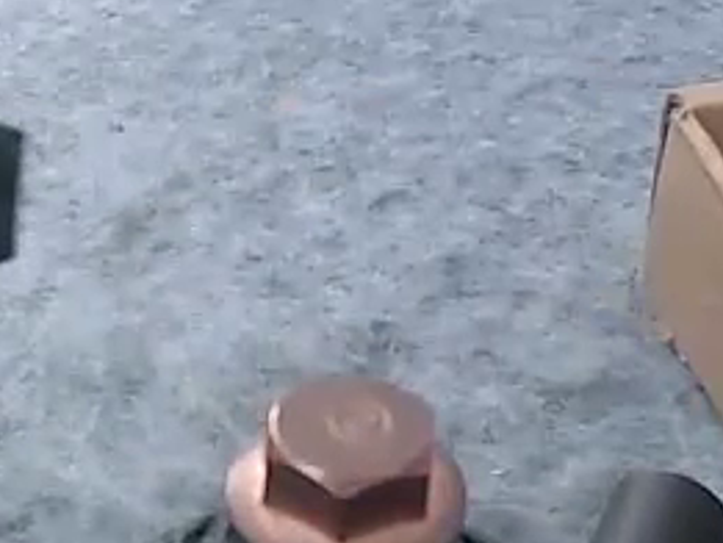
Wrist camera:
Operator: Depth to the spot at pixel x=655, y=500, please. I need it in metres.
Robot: I'd estimate 0.175 m.
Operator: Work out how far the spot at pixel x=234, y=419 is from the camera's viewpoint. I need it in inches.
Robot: Close to 8.4 in.
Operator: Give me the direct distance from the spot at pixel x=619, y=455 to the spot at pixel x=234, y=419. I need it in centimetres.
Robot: About 6.5 cm, straight-line.
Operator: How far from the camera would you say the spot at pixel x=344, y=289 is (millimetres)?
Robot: 244 mm from the camera.
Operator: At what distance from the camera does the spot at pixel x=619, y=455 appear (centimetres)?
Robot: The spot at pixel x=619, y=455 sits about 20.3 cm away.
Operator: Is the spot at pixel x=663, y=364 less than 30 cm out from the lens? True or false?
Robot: True.
